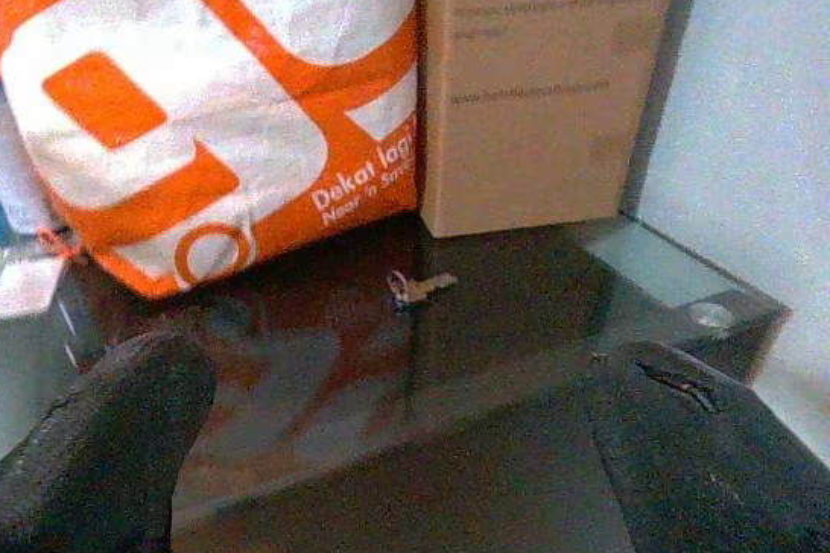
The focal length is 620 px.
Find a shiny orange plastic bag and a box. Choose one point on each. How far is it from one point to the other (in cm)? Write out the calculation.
Shiny orange plastic bag: at (209, 97), depth ≈ 41.4 cm
Box: at (543, 82), depth ≈ 47.3 cm
Offset in the image plane ≈ 24.6 cm
Depth offset = 47.3 − 41.4 = 5.9 cm
Total distance = √(offset in the image plane² + depth offset²) = √(24.6² + 5.9²) = 25.3 cm
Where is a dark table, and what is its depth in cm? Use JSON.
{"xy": [543, 357], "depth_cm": 41.5}
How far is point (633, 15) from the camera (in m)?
0.46
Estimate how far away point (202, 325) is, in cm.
46.2
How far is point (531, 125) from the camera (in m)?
0.49
